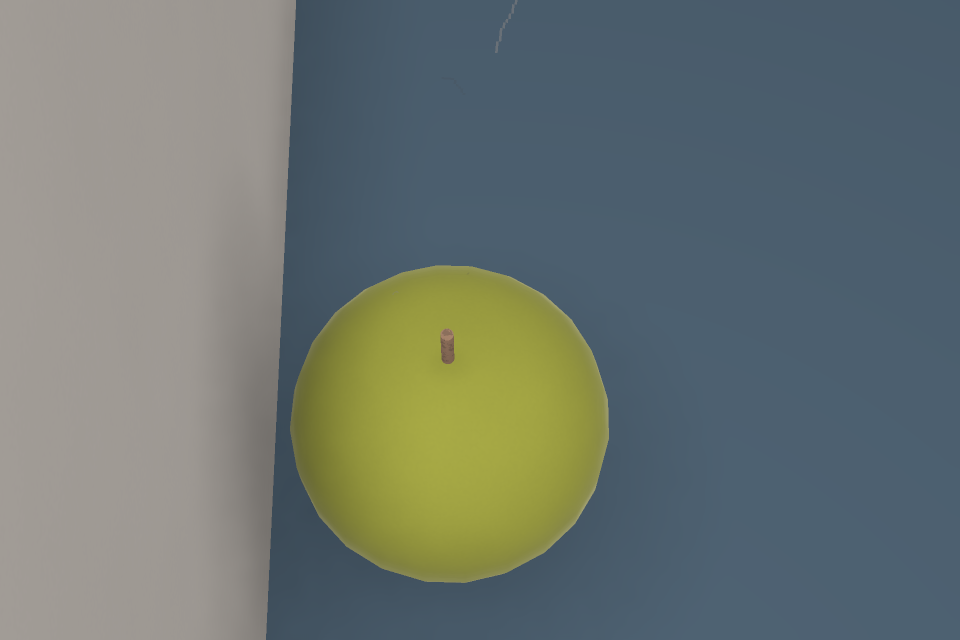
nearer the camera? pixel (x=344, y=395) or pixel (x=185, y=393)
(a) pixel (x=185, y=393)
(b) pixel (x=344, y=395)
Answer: (a) pixel (x=185, y=393)
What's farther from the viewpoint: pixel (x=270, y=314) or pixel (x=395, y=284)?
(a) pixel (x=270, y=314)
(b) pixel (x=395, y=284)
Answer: (a) pixel (x=270, y=314)
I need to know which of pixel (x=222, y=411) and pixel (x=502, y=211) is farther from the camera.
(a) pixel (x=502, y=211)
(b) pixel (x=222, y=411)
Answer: (a) pixel (x=502, y=211)
